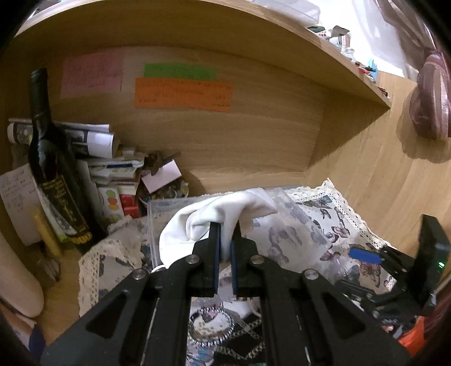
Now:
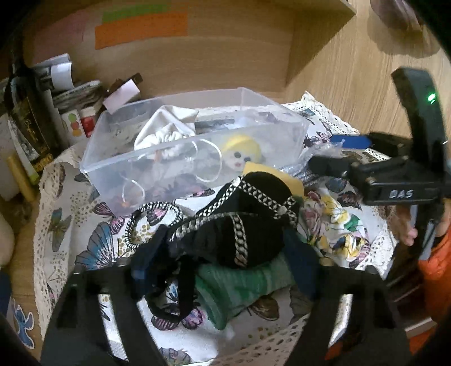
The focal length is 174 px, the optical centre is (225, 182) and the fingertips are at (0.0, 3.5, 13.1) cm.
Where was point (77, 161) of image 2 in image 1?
[127, 256]
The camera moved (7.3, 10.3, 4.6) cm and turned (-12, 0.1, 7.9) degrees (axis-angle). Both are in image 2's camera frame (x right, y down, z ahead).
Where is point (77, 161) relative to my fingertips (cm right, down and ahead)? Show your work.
Same point in image 1: (127, 256)
Lens distortion: too large to triangulate
Depth by eye ≈ 16.5 cm
Right of the camera ≈ -19.5 cm
Down from the camera ≈ -2.8 cm
Offset = (right, down, depth) - fingertips = (-19.5, -2.8, 16.5) - (0.0, 3.5, 13.1) = (-19.5, -6.3, 3.4) cm
Is that point where the fingertips would close? no
